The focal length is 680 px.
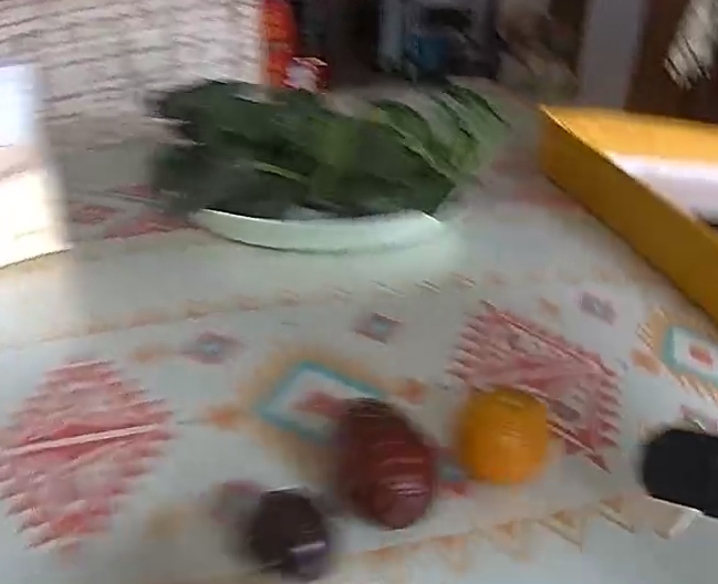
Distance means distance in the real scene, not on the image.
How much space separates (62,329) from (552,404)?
21.6 centimetres

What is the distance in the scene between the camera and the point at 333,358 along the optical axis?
27.6cm

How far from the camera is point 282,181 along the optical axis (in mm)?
352

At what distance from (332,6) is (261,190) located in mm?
3105

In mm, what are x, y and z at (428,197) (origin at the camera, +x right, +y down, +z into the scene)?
(35, -49, 344)

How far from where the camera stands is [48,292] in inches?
12.50

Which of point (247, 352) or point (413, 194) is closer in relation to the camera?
point (247, 352)

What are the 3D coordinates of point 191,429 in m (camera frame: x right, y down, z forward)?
(-0.060, 0.048, 0.236)

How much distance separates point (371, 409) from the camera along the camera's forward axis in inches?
8.34

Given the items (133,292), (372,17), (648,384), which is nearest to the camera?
(648,384)

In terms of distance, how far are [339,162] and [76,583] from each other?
240 mm

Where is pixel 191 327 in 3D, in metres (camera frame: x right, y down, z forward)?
(-0.073, 0.014, 0.291)

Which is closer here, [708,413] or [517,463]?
[517,463]

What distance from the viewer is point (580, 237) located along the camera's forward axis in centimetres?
39.7

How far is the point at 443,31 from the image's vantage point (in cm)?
373.8

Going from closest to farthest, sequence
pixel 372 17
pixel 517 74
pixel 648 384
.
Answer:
1. pixel 648 384
2. pixel 517 74
3. pixel 372 17

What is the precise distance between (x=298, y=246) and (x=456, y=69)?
3611mm

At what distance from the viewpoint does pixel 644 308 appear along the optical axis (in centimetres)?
33.2

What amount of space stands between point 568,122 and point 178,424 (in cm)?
37.0

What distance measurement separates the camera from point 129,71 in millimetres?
795

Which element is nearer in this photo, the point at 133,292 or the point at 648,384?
the point at 648,384

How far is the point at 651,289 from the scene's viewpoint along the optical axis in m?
0.349

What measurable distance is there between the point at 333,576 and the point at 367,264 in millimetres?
188
